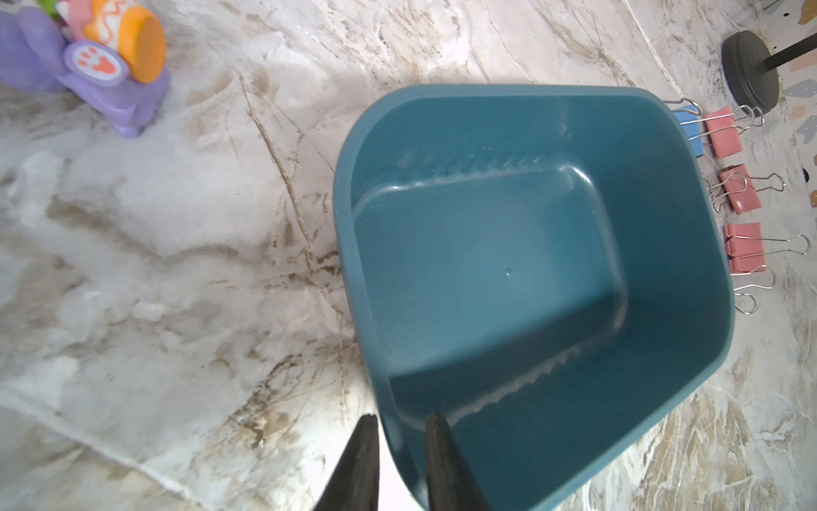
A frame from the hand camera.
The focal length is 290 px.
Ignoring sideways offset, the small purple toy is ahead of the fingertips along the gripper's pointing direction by 5.5 cm.
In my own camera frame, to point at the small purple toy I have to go up.
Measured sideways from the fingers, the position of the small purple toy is 10.4 cm left.
